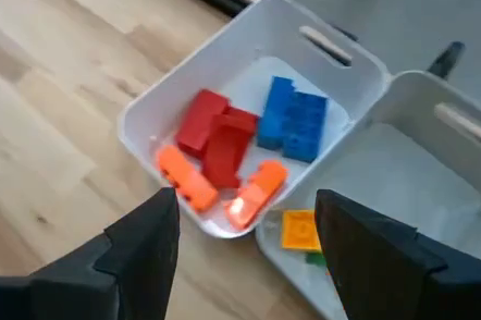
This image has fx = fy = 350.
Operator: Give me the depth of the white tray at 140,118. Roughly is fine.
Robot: 30 cm
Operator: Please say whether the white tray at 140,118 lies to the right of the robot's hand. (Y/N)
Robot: N
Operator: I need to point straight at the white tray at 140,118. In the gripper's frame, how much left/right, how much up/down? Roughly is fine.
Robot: left 8 cm, down 3 cm
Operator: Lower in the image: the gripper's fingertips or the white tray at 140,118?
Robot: the gripper's fingertips
